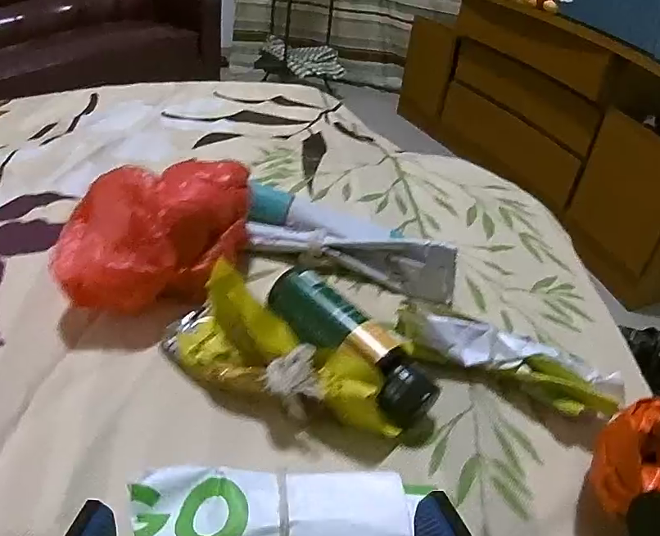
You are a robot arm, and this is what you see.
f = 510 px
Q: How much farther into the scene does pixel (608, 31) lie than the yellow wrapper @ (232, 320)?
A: 143.3 centimeters
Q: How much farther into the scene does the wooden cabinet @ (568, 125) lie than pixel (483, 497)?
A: 125.8 centimeters
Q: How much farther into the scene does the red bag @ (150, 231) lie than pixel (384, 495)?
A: 5.7 centimeters
